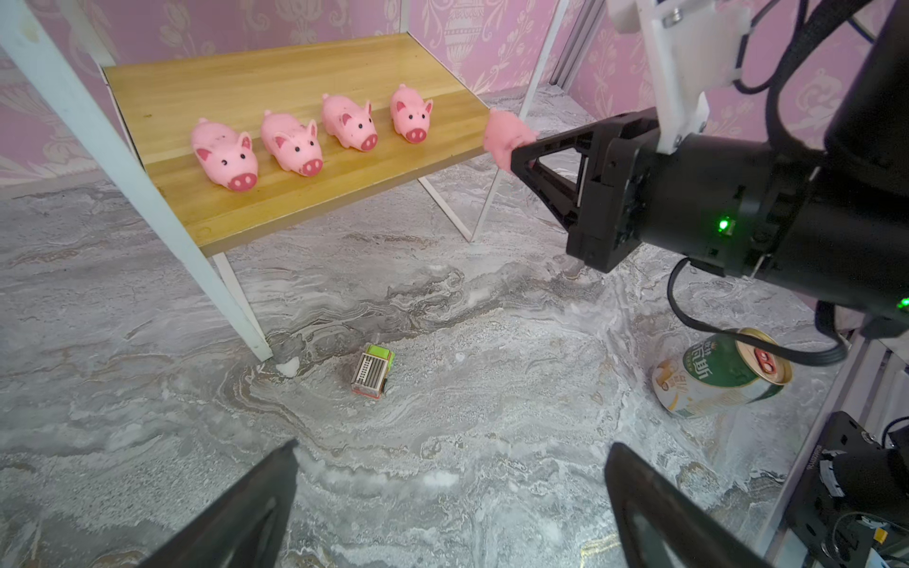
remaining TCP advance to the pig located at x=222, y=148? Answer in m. 0.152 meters
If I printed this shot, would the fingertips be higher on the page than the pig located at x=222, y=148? no
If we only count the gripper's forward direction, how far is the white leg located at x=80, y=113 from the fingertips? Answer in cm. 6.9 centimeters
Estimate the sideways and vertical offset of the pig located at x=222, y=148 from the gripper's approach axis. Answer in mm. 144 millimeters to the left / 66 millimeters up
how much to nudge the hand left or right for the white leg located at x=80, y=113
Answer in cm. 13.7 centimeters to the left
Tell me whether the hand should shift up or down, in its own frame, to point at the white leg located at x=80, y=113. up
